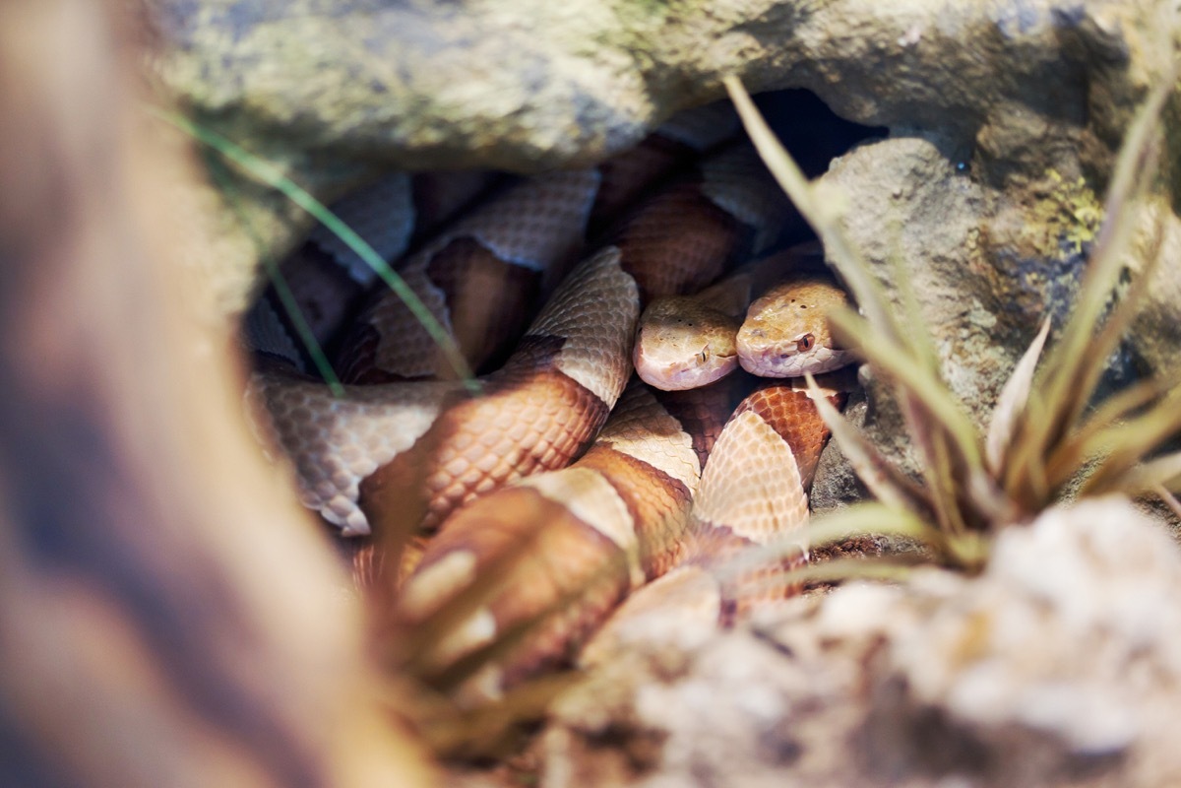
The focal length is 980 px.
### Determine the physical width of the green grass blade near (332, 226). (Unit: mm)
~3 millimeters

### Depth reading at the green grass blade near (332, 226), in mm?
~214 millimeters

### Can I get the width of the dry grass blade near (1099, 283), in mm?
~6 millimeters

### The dry grass blade near (1099, 283) is how far from the camera, in mm?
~200 millimeters

